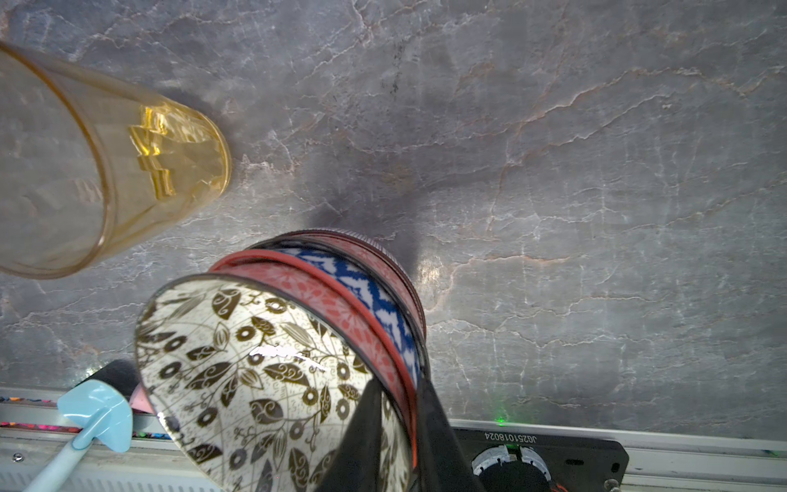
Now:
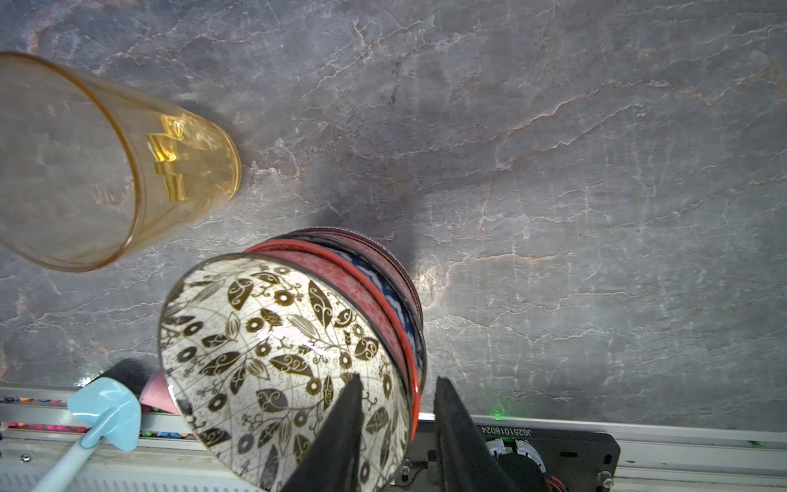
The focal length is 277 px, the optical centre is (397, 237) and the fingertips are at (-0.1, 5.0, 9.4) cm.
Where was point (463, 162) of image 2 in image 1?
[471, 157]
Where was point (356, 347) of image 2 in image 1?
[354, 359]
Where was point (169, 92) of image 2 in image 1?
[152, 79]
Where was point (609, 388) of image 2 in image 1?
[619, 395]
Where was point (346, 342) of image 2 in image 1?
[344, 353]
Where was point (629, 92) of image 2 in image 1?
[655, 81]
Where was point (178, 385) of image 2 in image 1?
[162, 402]
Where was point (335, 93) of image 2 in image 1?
[332, 81]
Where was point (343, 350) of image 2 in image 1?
[341, 361]
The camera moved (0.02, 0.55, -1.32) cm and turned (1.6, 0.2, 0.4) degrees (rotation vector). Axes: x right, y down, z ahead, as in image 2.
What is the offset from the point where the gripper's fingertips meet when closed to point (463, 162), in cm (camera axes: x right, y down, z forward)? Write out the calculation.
Same point in image 1: (471, 157)
Lens distortion: small
With the camera's turn undone = (471, 157) rotated by (-1.6, -0.2, -0.4) degrees = (469, 165)
Disparity in x = 469 − 463 = 6 px, too small to triangulate
Depth ≈ 19.3 cm
Right of the camera ≈ 4.6 cm
Down from the camera ≈ -4.9 cm
Offset = (right, down, depth) − fingertips = (4.6, -4.9, 19.3) − (-0.1, 5.0, 9.4) = (4.7, -9.9, 9.9) cm
Between the fingers? no
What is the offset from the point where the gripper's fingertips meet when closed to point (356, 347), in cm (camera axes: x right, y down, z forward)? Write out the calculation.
Same point in image 1: (354, 359)
Lens distortion: small
With the camera's turn undone = (354, 359) rotated by (-1.6, -0.2, -0.4) degrees = (353, 369)
Disparity in y = 369 − 347 = 22 px
Pixels from centre = 369 − 237 = 132 px
Depth = (focal length × move down − pixels from centre × move ahead) ÷ disparity = (277 × 0.55 − 132 × (-1.32)) ÷ 22 = (152.35 − (-174.24)) ÷ 22 = 326.59 ÷ 22 = 14.8 cm
Right of the camera ≈ -2.2 cm
Down from the camera ≈ 5.5 cm
Offset = (right, down, depth) − fingertips = (-2.2, 5.5, 14.8) − (-0.1, 5.0, 9.4) = (-2.1, 0.5, 5.4) cm
Between the fingers? no
